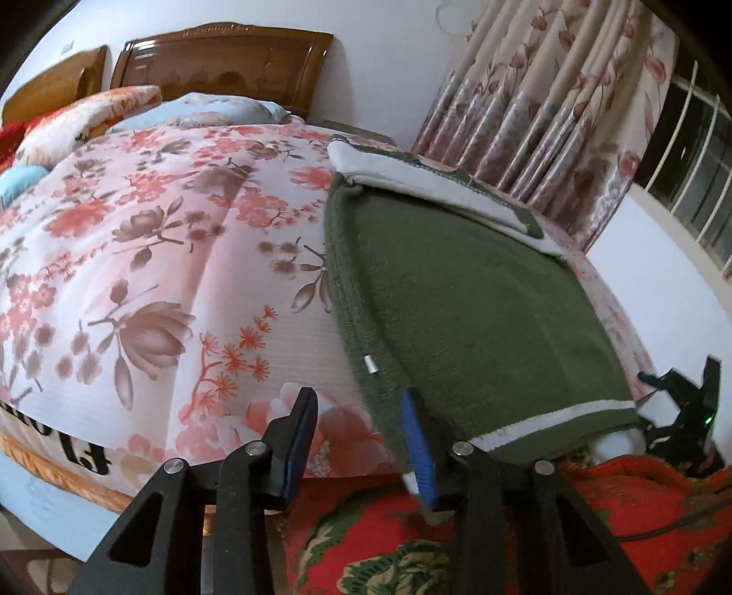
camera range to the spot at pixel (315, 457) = 12.0 cm
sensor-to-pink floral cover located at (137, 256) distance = 14.9 cm
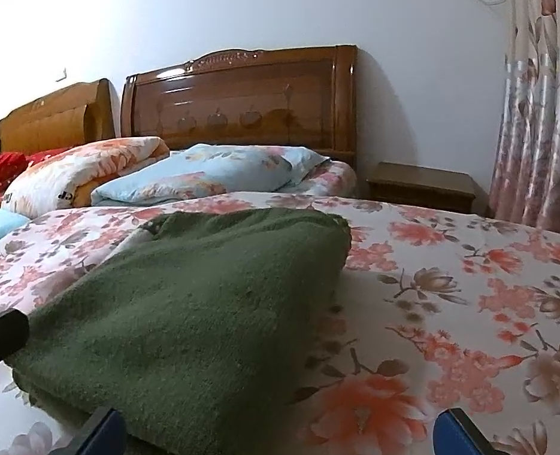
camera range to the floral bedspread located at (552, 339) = 25.1 cm
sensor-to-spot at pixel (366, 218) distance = 51.8 cm
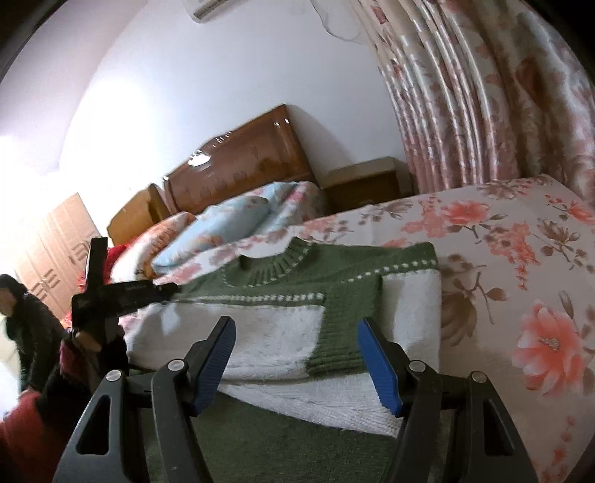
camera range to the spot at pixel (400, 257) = 19.2 cm
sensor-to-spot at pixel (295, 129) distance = 150.5 cm
